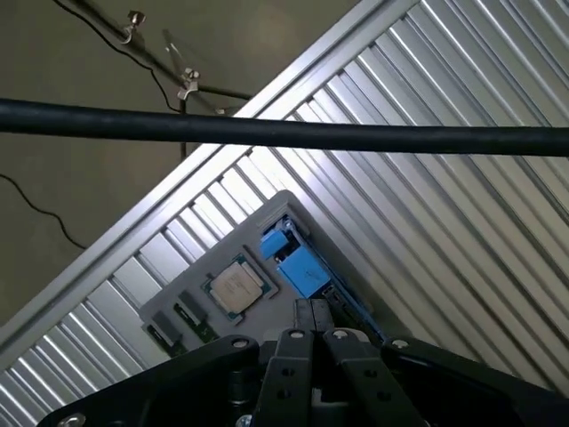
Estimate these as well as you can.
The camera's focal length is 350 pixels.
Prompt: Which has the larger distance to the camera, the surface at (192, 16) or the surface at (536, 382)?
Response: the surface at (192, 16)

Prompt: Give me the depth of the surface at (512, 320). No need to be exact.
Response: about 36 centimetres

Prompt: depth of the surface at (141, 337)
No need to be exact.
Response: about 38 centimetres

